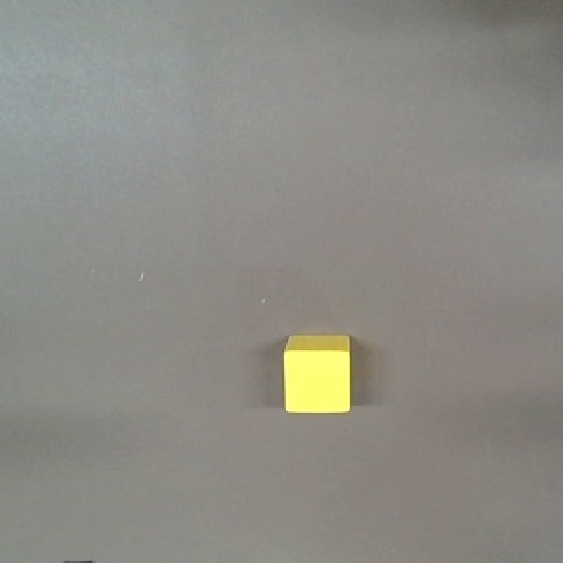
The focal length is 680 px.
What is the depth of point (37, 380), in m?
0.563
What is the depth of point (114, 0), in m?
0.488
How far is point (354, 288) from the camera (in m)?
0.542
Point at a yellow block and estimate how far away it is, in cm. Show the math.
Position in the image: (318, 373)
Edge pixels: (283, 374), (351, 374)
Size in pixels = 351 - 283 = 68 px
Real size ≈ 5.0 cm
Depth = focal length · real size / size in pixels = 680 · 5.0 / 68 = 50.0 cm
